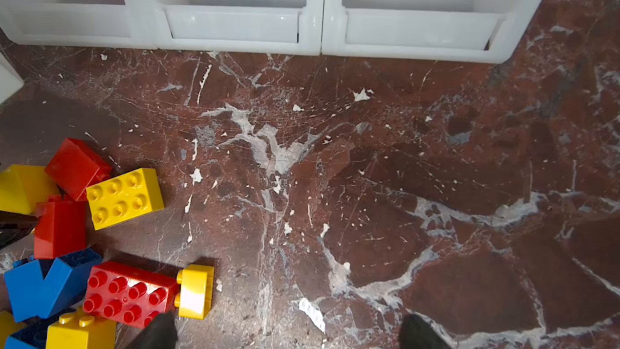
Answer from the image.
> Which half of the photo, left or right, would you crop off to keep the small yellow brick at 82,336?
right
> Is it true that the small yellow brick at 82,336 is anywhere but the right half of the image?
yes
